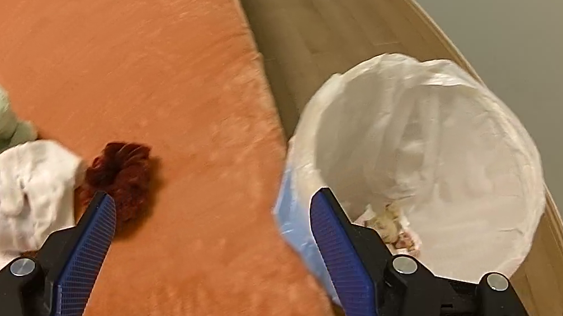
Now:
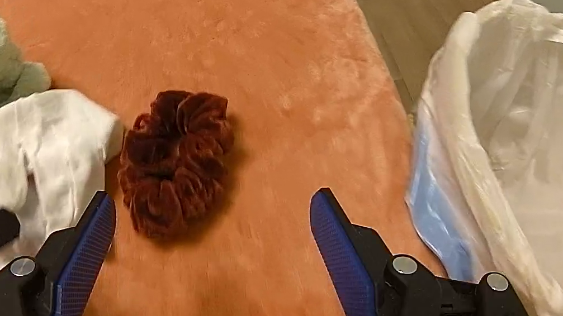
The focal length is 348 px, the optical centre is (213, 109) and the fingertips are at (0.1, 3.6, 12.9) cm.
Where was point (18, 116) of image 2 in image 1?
[17, 156]
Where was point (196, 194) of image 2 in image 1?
[127, 205]
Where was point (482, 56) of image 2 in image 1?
[365, 105]
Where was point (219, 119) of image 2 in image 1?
[142, 159]
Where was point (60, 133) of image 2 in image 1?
[44, 168]
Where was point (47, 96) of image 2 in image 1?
[36, 144]
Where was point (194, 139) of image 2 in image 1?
[127, 172]
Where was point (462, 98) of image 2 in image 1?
[309, 138]
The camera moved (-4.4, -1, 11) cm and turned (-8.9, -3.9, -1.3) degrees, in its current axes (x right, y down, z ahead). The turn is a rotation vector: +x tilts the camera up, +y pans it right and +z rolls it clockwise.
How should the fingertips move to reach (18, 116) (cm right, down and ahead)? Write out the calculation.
In image 1: (17, 156)
Lens distortion: too large to triangulate
Depth by eye: about 19.2 cm
Right of the camera: about -12.2 cm
Down from the camera: about 0.4 cm
Offset = (right, down, depth) - fingertips = (-12.2, 0.4, 19.2) - (0.1, 3.6, 12.9) = (-12.3, -3.2, 6.3) cm
Between the fingers? no
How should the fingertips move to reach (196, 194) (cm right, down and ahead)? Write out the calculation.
In image 1: (127, 205)
Lens distortion: too large to triangulate
Depth by eye: about 17.1 cm
Right of the camera = (x - centre x) * depth / focal length = (196 - 213) * 17.1 / 348 = -0.8 cm
Down from the camera = (y - centre y) * depth / focal length = (194 - 109) * 17.1 / 348 = 4.2 cm
Offset = (right, down, depth) - fingertips = (-0.8, 4.2, 17.1) - (0.1, 3.6, 12.9) = (-0.9, 0.6, 4.2) cm
Between the fingers? no
